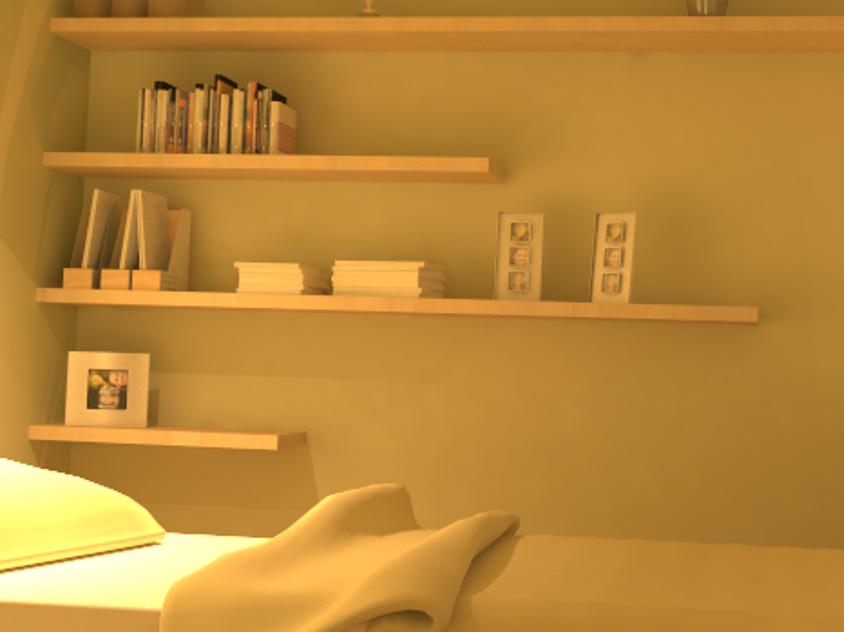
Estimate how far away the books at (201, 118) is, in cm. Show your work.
Opposite edges: (200, 83), (200, 153)
Real span ≈ 20.9 cm
Apparent span = 153 - 83 = 70 px
Focal length ≈ 1610 px
Distance = focal length · real span / apparent span = 1610 · 20.9 / 70 = 480.7 cm
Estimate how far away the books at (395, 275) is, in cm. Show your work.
Opposite edges: (333, 273), (446, 277)
Real span ≈ 32.9 cm
Apparent span = √((446 - 333)² + (277 - 273)²) = 113 px
Distance = focal length · real span / apparent span = 1610 · 32.9 / 113 = 468.8 cm
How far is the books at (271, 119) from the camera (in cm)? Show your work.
Opposite edges: (271, 87), (270, 153)
Real span ≈ 19.5 cm
Apparent span = √((271 - 270)² + (153 - 87)²) = 66 px
Distance = focal length · real span / apparent span = 1610 · 19.5 / 66 = 475.7 cm
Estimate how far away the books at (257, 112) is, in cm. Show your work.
Opposite edges: (259, 82), (252, 153)
Real span ≈ 21.3 cm
Apparent span = √((259 - 252)² + (153 - 82)²) = 71 px
Distance = focal length · real span / apparent span = 1610 · 21.3 / 71 = 483.0 cm
